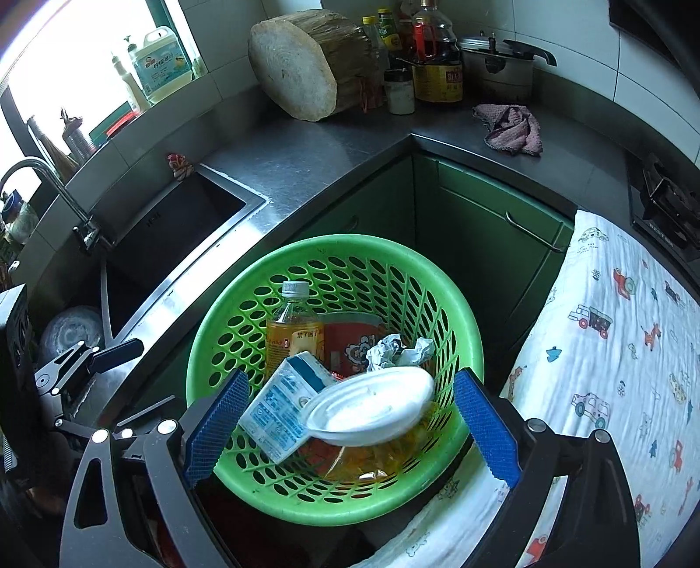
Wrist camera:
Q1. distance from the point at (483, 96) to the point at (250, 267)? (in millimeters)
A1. Around 697 millimeters

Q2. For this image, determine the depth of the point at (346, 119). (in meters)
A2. Around 0.519 meters

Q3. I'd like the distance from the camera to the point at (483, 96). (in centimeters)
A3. Around 48.5 centimeters

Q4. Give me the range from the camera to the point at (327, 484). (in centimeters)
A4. Around 21.4 centimeters

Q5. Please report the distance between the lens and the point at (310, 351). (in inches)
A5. Around 10.8 inches

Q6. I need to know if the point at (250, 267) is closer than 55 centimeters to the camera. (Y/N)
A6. Y

